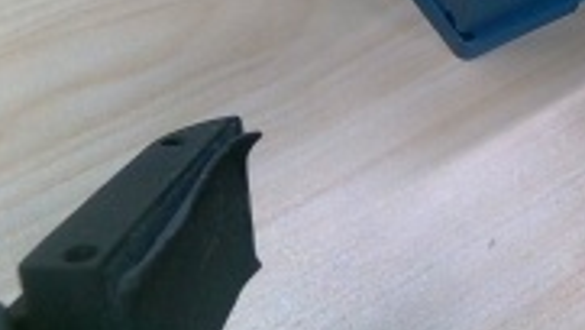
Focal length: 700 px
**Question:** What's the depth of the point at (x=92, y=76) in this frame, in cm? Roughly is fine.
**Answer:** 18 cm.

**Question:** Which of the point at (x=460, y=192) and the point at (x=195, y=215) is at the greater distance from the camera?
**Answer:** The point at (x=460, y=192).

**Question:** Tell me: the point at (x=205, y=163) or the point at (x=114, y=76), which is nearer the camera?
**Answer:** The point at (x=205, y=163).

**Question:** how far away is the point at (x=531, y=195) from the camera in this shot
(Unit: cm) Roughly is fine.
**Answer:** 16 cm.

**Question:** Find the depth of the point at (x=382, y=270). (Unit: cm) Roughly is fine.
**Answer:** 15 cm.

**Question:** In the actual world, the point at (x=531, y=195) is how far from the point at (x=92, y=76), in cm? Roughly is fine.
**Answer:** 11 cm.

